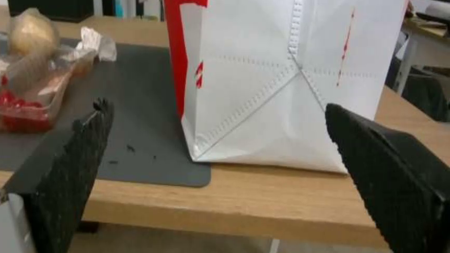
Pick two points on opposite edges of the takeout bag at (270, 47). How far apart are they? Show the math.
True size ≈ 24.4 cm
Opposite edges: (169, 47), (394, 47)
Size in pixels = 394 - 169 = 225 px
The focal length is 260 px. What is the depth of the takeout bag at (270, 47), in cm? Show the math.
Distance = focal length × true size / size in pixels = 260 × 24.4 / 225 = 28.2 cm
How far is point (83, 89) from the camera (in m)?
0.430
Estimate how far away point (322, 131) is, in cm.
27.8
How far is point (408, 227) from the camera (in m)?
0.077
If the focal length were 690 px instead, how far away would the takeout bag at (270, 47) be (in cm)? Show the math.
Distance = focal length × true size / size in pixels = 690 × 24.4 / 225 = 74.8 cm
